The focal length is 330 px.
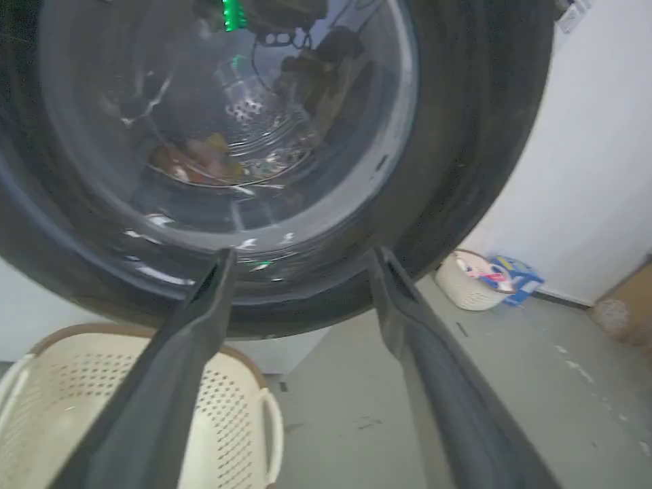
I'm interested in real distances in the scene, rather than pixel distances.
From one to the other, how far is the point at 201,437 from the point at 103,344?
22.1 cm

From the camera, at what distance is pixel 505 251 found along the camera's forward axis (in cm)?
144.4

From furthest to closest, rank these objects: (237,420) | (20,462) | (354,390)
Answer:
(354,390) → (237,420) → (20,462)

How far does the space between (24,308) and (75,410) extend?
0.542ft

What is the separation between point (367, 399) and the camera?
77.1 cm

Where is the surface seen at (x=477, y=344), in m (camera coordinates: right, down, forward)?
(0.525, 0.349, 1.180)

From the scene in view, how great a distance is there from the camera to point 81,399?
430 millimetres

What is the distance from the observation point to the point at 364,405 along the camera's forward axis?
752 millimetres

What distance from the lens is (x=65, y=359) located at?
373mm

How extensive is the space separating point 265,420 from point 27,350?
0.339 m

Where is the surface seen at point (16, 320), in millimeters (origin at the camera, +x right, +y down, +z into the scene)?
(-378, 94, 374)

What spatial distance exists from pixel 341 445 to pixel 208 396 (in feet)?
0.993

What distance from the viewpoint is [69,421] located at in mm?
424

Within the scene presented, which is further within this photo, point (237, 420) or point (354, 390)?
point (354, 390)

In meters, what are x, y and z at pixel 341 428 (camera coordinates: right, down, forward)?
(0.032, 0.374, 0.680)

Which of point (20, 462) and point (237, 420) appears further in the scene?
point (237, 420)

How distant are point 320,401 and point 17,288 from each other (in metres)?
0.565

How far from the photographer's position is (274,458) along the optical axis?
16.73 inches

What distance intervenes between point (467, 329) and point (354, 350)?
56.4 centimetres

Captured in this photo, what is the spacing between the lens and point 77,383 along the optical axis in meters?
0.409

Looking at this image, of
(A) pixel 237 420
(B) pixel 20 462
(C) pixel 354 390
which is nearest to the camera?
(B) pixel 20 462

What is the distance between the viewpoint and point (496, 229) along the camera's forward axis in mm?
1351

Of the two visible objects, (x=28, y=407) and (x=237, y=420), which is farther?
(x=237, y=420)
